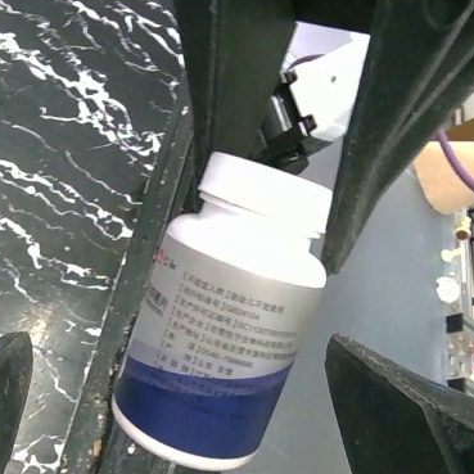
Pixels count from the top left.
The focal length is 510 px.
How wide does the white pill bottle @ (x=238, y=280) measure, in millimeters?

The white pill bottle @ (x=238, y=280): about 45 millimeters.

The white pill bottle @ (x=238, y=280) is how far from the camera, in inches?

I'd say 5.1 inches.

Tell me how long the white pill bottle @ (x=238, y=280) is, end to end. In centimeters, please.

8.6 centimeters end to end.

